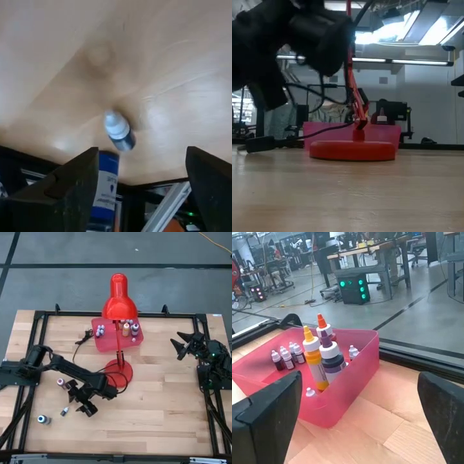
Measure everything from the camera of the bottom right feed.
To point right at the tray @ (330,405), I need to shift 0.028 metres to the left and 0.112 metres down.
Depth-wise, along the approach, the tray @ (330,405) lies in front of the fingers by 0.142 metres.
